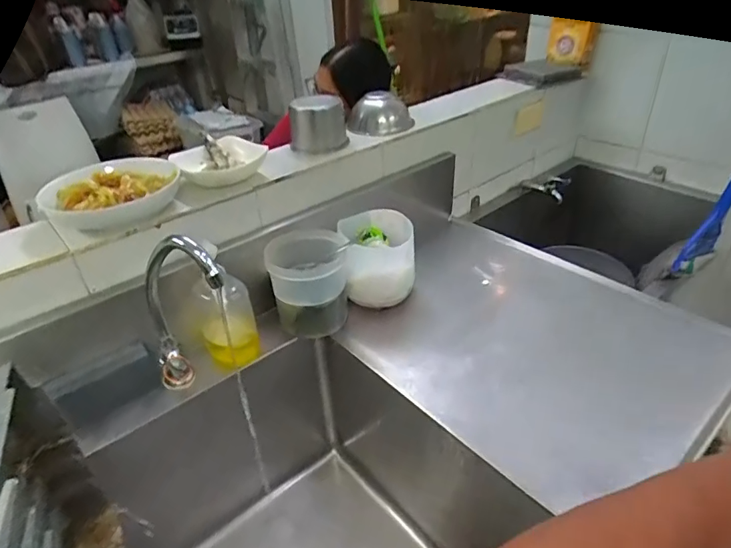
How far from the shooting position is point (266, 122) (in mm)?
2752

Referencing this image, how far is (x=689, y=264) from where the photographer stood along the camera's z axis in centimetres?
122.1

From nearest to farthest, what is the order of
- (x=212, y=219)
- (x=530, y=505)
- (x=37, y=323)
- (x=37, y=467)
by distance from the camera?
(x=37, y=467)
(x=530, y=505)
(x=37, y=323)
(x=212, y=219)

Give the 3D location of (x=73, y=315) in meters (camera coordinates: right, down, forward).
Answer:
(-0.411, 0.058, 0.688)

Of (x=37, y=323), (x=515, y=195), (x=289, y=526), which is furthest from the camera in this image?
(x=515, y=195)

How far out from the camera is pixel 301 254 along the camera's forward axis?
0.916 metres

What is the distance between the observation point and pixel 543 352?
37.01 inches

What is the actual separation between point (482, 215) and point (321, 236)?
0.597 meters

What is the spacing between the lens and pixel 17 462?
0.518m

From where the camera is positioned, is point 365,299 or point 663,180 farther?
point 663,180

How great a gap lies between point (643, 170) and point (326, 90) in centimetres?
96.3

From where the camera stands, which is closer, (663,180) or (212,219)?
(212,219)

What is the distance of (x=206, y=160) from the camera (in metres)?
0.925

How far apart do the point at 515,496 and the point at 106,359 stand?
1.994 feet

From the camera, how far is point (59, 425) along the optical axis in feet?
1.805

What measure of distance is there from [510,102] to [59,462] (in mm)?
1036

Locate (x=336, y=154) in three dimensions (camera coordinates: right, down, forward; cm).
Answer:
(-5.6, -23.0, 94.2)

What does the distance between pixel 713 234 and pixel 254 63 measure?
2334mm

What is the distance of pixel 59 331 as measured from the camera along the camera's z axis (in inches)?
26.94

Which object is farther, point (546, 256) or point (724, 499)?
point (546, 256)

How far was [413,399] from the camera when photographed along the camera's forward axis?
747mm

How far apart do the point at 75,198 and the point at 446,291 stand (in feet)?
2.222

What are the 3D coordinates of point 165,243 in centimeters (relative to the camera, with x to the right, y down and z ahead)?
(-25.7, -3.9, 62.6)
